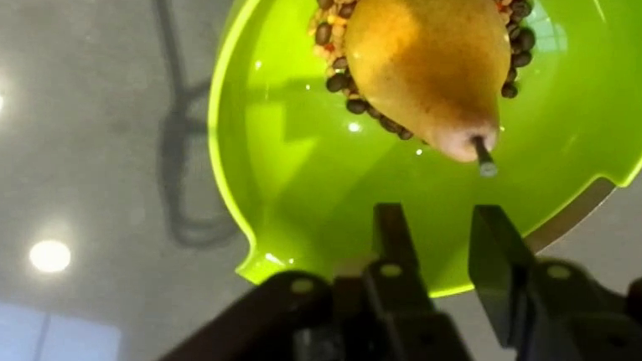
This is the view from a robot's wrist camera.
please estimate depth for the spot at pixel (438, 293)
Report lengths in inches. Its depth is about 11.5 in.
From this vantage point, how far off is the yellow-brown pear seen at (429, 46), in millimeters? Around 235 mm.
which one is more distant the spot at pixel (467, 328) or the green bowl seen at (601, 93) The spot at pixel (467, 328), by depth.
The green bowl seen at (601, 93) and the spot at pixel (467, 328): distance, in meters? About 0.237 m.
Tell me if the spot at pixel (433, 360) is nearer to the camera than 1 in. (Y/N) N
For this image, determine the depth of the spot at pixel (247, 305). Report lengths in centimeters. The depth is 11.4 cm.
